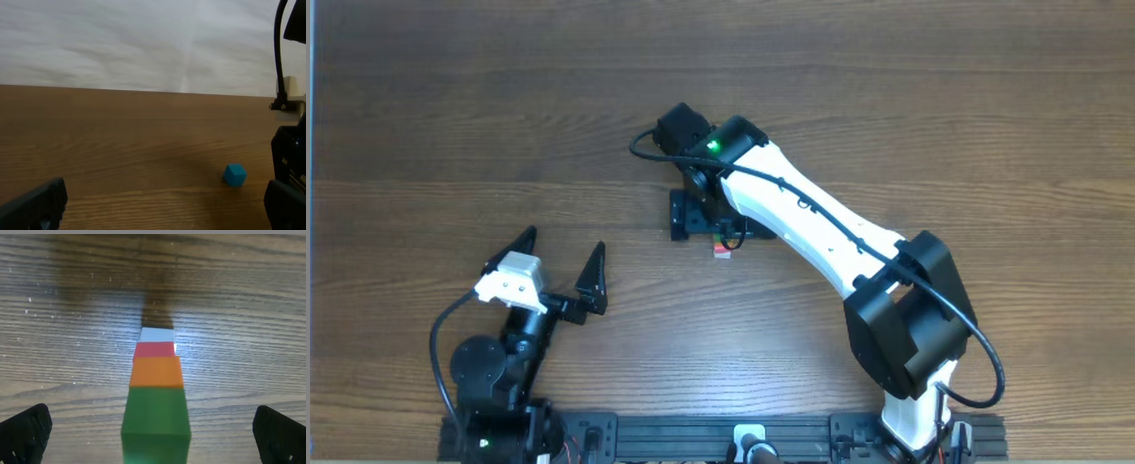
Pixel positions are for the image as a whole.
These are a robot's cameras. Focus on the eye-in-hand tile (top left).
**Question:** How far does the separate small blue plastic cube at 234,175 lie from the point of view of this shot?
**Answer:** 338 mm.

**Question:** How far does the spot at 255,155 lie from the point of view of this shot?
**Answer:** 434 mm.

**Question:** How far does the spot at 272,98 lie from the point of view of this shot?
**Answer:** 762 mm.

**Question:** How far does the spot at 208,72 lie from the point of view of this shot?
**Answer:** 671 mm.

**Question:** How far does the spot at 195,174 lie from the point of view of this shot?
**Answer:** 364 mm.

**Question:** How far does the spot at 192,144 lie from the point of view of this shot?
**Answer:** 441 mm.

